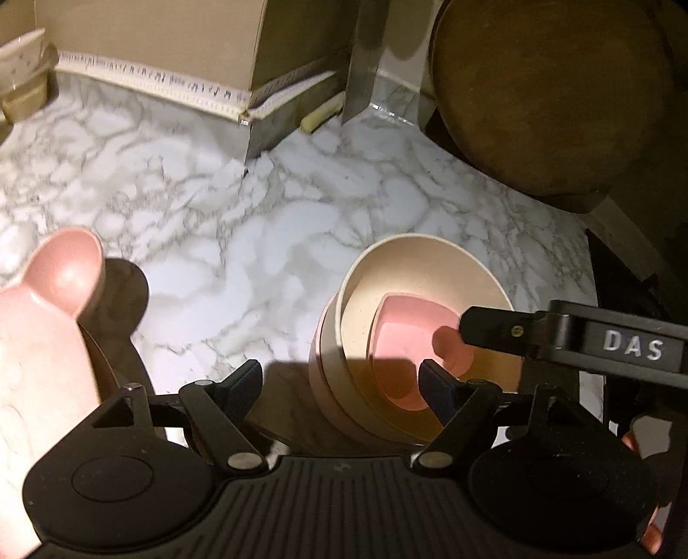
Input: How much distance separates the camera from the surface at (169, 303) (centimetres)? Round it. Write numbers in words.
Output: twenty-one centimetres
Input: From the camera's point of view, is the surface at (410, 162) or the surface at (478, 517) farther away?
Output: the surface at (410, 162)
Input: Guess how far the surface at (386, 94) is from the lens. (in centimetres) Round it. Write numbers in words.
Output: forty-three centimetres
Input: Measure the surface at (311, 236) to the surface at (386, 94), straight line. (in centimetres) Round it. Write numbers in words.
Output: twenty-nine centimetres
